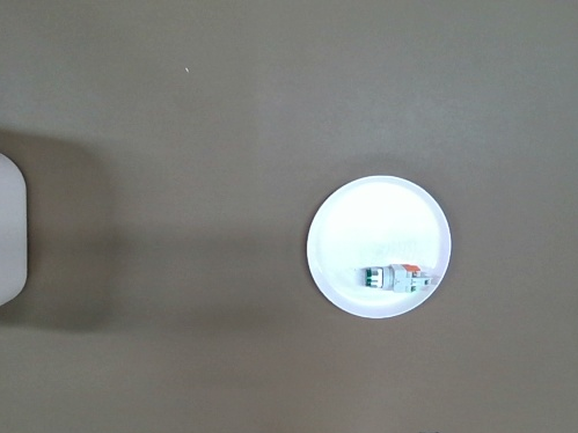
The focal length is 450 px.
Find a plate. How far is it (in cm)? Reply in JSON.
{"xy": [379, 220], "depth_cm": 57.6}
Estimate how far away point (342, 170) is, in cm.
56.6
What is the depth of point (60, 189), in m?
0.56
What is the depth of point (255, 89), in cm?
54.2
